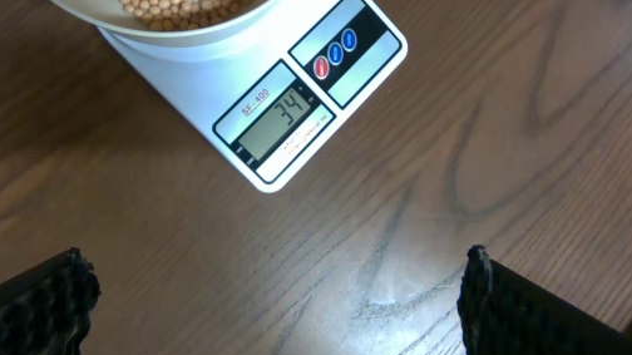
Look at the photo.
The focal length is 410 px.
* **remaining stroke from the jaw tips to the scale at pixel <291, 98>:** 0.189 metres
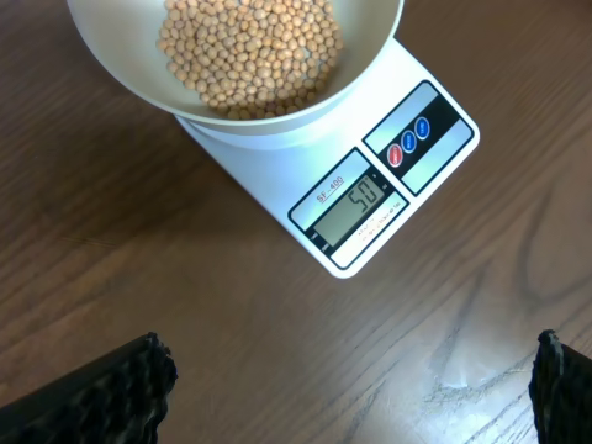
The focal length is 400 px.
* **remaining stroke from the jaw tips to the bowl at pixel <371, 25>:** 0.191 metres
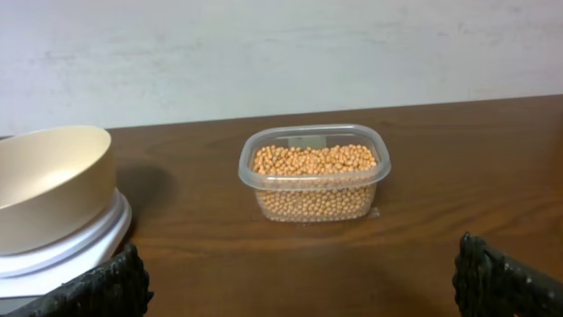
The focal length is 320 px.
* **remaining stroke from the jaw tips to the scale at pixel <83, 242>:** 0.171 metres
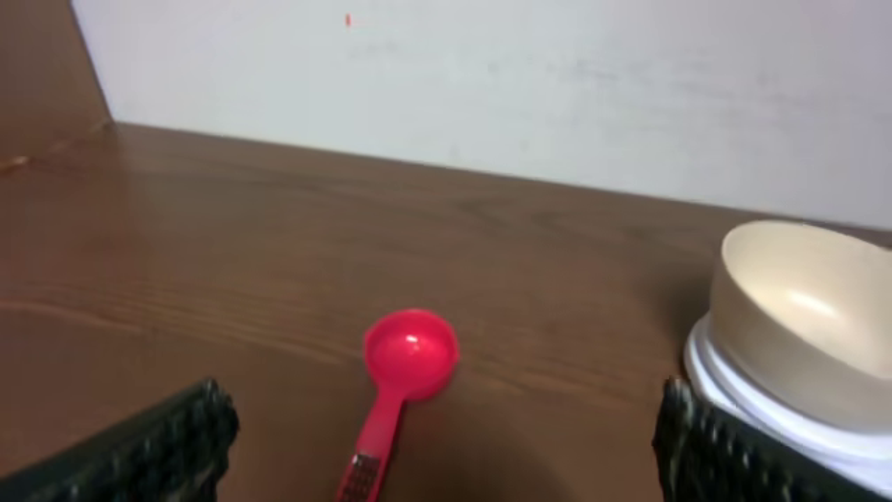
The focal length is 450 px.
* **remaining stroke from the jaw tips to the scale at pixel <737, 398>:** 0.157 metres
